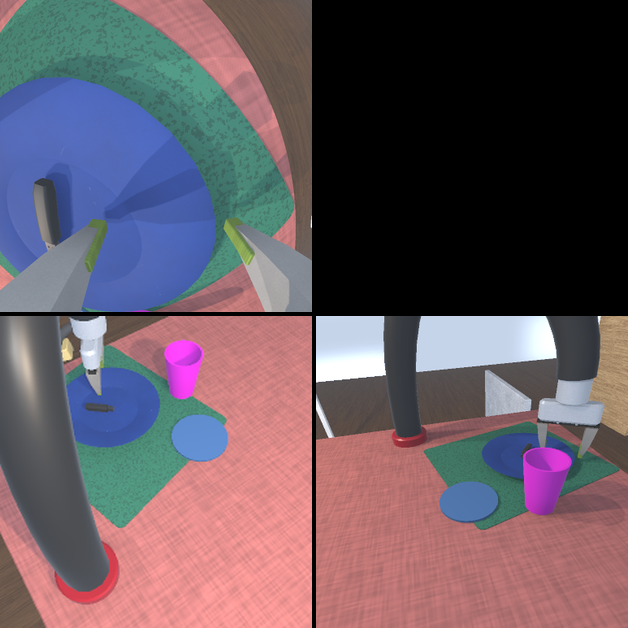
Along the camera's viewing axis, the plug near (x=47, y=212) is 2.7 inches out.
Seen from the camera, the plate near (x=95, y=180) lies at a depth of 3.0 inches.
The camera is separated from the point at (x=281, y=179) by 3.4 inches.
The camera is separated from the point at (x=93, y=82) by 2.8 inches.
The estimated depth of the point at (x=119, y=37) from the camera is 2.6 inches.
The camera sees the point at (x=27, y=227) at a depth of 3.3 inches.
